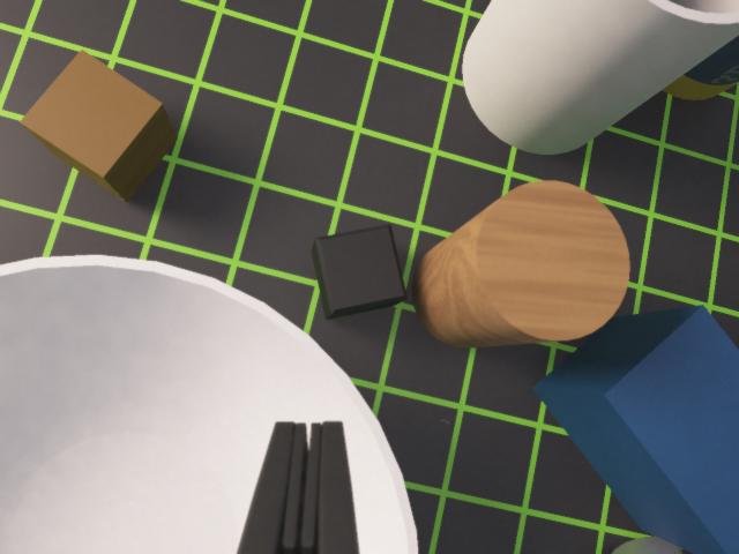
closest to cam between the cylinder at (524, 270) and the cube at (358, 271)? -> cylinder
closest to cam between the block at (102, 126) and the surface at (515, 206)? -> surface at (515, 206)
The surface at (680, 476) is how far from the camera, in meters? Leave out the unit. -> 0.189
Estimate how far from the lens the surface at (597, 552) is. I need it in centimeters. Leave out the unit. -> 23.7
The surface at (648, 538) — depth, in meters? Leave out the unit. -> 0.235
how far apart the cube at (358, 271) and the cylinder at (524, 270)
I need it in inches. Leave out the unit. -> 2.6
